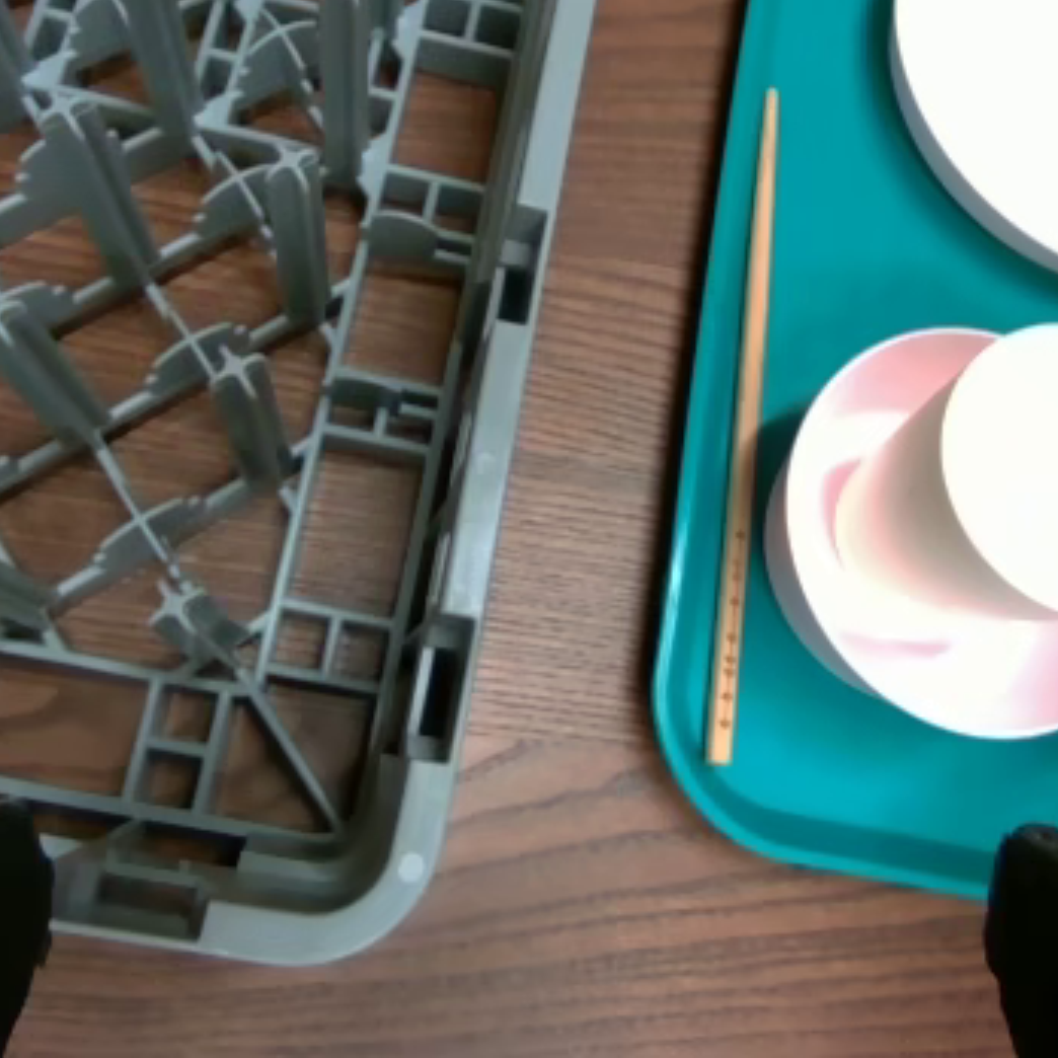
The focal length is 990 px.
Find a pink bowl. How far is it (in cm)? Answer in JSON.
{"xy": [1010, 679], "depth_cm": 28.5}
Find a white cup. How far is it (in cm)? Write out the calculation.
Position in the image: (1029, 512)
Endpoints: (1011, 335), (1042, 619)
Apparent size = √((1042 - 1011)² + (619 - 335)²) = 286 px
Real size ≈ 7.0 cm
Depth = focal length × real size / apparent size = 990 × 7.0 / 286 = 24.2 cm
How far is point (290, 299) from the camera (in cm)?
28.8
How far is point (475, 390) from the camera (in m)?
0.219
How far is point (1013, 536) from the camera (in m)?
0.236
